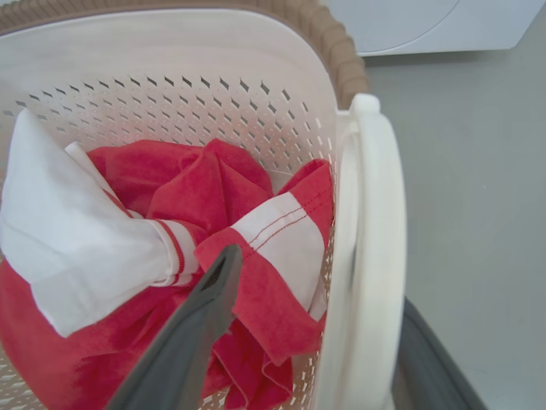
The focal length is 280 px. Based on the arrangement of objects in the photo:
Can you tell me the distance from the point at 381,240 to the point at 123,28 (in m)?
0.15

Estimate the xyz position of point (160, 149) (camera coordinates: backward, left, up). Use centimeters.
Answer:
(-19.9, 7.8, 3.8)

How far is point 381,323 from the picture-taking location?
56 millimetres

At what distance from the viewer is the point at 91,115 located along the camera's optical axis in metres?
0.20

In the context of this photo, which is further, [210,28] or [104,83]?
[104,83]

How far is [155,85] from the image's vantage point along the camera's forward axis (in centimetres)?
16.8

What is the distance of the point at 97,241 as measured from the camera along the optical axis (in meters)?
0.13

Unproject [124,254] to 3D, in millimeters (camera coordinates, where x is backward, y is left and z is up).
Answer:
(-129, 66, -22)

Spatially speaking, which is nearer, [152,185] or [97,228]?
[97,228]

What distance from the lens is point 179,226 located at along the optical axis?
0.15 meters

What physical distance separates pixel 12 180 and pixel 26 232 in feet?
0.10

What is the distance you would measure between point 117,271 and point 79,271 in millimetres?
14

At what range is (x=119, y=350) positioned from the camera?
0.462ft

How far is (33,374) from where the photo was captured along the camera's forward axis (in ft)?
0.48

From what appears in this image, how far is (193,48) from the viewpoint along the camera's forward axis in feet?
0.45

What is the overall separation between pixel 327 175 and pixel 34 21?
0.528ft

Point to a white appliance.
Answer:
(440,23)
